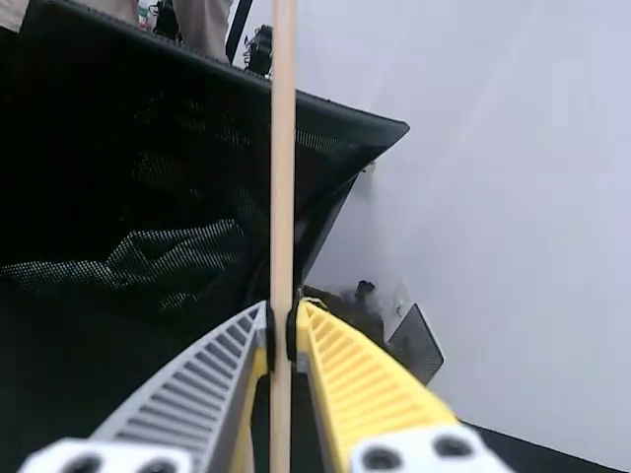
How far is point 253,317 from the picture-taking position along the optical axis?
0.124 m

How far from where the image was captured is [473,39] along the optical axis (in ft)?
4.134

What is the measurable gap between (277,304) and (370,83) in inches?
52.83

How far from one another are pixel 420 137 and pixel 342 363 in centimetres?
134.3

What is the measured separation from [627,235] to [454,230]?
0.464 metres

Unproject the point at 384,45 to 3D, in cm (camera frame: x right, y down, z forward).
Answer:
(23.5, -54.8, 133.7)

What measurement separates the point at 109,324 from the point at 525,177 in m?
0.938

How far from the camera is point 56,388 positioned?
0.318m

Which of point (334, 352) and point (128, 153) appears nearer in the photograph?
point (334, 352)

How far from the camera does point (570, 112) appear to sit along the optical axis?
0.958 metres

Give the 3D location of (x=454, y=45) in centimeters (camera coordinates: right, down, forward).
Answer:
(42.4, -52.4, 128.0)

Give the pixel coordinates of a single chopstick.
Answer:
(284, 148)

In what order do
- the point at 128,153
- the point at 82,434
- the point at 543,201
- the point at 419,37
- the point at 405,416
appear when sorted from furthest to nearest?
1. the point at 419,37
2. the point at 543,201
3. the point at 128,153
4. the point at 82,434
5. the point at 405,416

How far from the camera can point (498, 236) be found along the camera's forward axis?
103.6 centimetres

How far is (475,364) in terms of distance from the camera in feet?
3.209

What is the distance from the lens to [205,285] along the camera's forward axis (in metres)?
0.516

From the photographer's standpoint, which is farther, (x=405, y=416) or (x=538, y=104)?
(x=538, y=104)

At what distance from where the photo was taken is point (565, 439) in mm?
744
